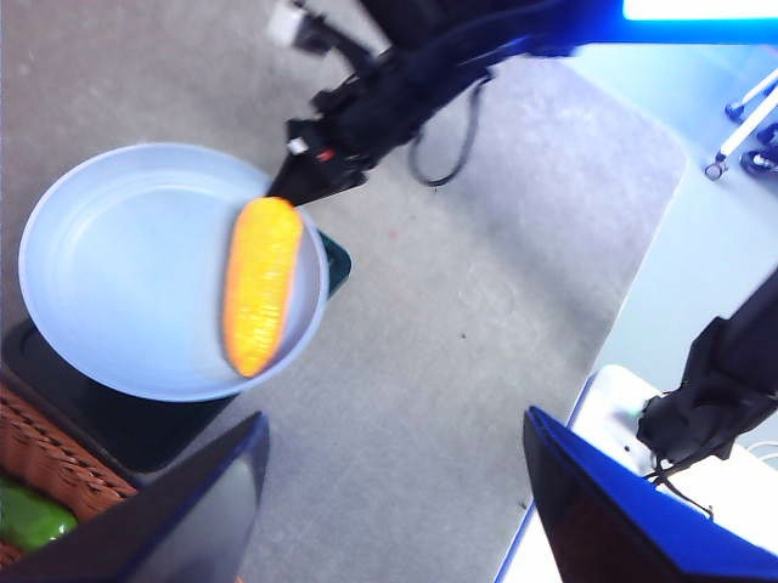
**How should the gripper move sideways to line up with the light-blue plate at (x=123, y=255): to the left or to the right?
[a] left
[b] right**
a

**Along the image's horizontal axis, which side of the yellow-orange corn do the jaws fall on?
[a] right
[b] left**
a

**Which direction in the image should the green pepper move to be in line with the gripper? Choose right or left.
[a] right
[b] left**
a

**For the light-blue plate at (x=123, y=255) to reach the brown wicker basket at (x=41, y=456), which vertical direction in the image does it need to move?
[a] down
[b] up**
a

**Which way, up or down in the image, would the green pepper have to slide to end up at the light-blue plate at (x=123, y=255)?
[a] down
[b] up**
b

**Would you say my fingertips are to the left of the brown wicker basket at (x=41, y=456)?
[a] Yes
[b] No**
b

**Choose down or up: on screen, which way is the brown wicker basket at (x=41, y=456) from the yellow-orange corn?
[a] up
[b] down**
b

